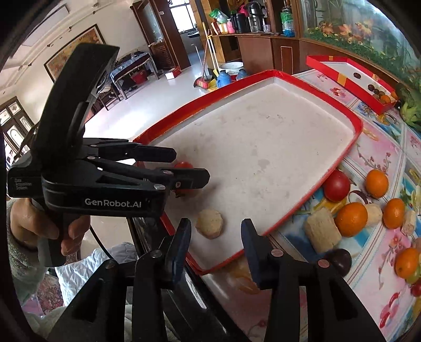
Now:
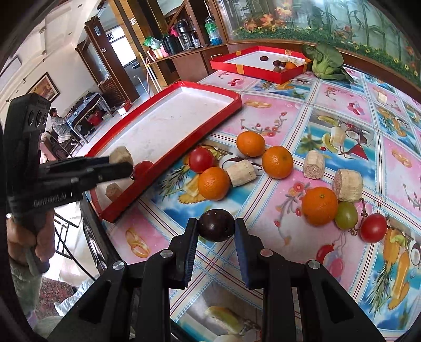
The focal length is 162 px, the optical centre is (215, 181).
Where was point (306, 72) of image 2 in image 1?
[393, 109]
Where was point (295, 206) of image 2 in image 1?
[391, 256]
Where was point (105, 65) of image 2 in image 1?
[160, 27]
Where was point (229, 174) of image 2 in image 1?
[367, 215]
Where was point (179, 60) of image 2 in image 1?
[245, 40]
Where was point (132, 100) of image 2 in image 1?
[182, 67]
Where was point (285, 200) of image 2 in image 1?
[387, 250]
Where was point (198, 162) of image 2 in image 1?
[337, 189]
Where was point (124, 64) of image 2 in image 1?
[180, 31]
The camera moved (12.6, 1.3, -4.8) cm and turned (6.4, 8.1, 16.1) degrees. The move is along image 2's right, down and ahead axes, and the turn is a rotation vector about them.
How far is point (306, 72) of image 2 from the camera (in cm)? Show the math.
Same point in image 1: (393, 109)
Lens distortion: too large to triangulate
Depth ≈ 32.6 cm
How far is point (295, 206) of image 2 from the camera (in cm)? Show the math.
Same point in image 1: (391, 256)
Lens distortion: too large to triangulate
Depth ≈ 15.0 cm
